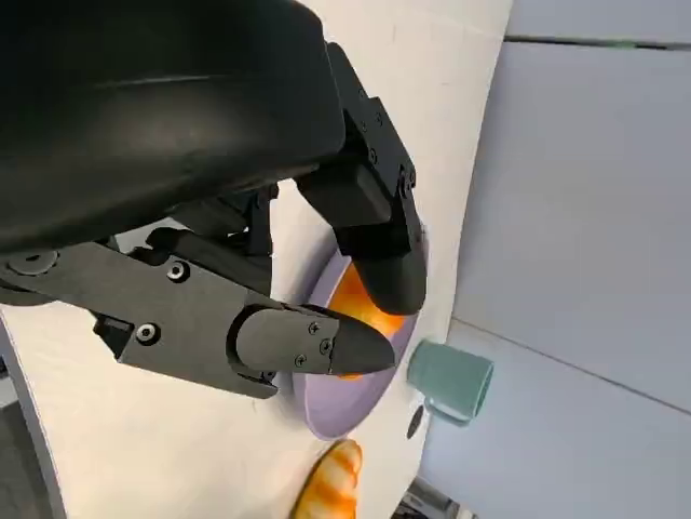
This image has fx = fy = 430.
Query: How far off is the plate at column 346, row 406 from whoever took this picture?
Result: 38.6 centimeters from the camera.
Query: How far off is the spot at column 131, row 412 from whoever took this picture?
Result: 19.5 centimeters from the camera.
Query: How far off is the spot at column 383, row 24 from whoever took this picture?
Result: 27.8 centimeters from the camera.
